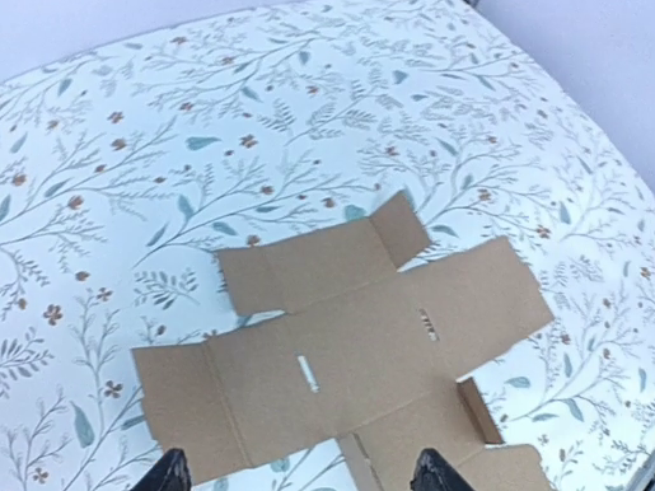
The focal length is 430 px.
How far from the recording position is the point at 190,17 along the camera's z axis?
49.1cm

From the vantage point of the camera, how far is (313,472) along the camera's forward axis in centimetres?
27.2

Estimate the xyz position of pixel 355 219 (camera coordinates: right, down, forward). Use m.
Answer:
(0.025, -0.023, 0.381)

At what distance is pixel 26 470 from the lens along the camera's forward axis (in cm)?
22.7

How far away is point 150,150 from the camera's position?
14.90 inches

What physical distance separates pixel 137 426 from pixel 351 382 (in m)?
0.158

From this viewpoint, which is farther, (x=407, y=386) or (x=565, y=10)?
(x=565, y=10)

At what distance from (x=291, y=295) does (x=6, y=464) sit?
0.259 metres

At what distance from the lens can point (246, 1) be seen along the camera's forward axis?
517 millimetres

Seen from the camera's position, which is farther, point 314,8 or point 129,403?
point 314,8

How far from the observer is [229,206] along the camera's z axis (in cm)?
36.4

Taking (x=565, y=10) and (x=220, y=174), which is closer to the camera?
(x=220, y=174)

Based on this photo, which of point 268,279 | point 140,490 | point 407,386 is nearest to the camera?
point 140,490

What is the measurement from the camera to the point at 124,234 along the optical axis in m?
0.332

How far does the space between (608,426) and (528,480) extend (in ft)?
0.355

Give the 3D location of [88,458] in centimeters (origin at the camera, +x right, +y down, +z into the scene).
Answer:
(-16.4, 14.8, 24.4)

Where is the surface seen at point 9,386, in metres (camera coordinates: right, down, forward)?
(-0.237, 0.106, 0.252)

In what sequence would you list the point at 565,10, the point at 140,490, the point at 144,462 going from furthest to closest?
the point at 565,10
the point at 144,462
the point at 140,490

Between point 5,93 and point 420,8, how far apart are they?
1.970ft

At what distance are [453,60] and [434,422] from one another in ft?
1.527

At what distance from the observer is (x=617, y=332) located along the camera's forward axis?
1.237 feet

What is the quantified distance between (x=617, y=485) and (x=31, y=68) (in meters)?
0.771

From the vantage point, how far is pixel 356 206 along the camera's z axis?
0.388 metres
